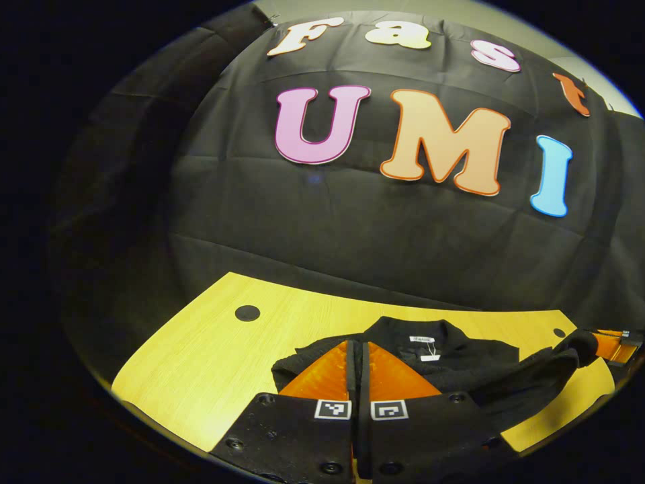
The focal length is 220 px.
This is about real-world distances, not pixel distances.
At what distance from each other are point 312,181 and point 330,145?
0.403 ft

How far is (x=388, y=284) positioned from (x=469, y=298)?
26.1 cm

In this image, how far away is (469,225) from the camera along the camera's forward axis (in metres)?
0.465

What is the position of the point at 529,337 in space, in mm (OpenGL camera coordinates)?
(473, -265, -269)

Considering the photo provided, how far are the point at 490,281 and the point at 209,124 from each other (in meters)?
1.154

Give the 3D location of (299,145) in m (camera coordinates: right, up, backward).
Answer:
(-0.077, 0.315, -0.562)

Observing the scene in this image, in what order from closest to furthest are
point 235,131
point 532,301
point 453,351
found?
point 453,351 → point 532,301 → point 235,131

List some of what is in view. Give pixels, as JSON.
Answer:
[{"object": "wooden table", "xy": [201, 362]}, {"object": "black garment", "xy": [469, 366]}]

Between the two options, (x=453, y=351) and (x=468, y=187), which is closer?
(x=453, y=351)

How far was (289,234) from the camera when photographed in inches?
24.70

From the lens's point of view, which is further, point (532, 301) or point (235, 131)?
point (235, 131)

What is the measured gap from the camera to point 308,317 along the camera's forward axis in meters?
0.398

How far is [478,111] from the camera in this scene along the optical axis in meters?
0.351

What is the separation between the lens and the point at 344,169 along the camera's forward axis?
52.9 centimetres

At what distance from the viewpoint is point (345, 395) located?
7.3 centimetres

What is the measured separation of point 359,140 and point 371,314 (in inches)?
19.02

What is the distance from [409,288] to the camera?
1.837 feet

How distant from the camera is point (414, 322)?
370mm
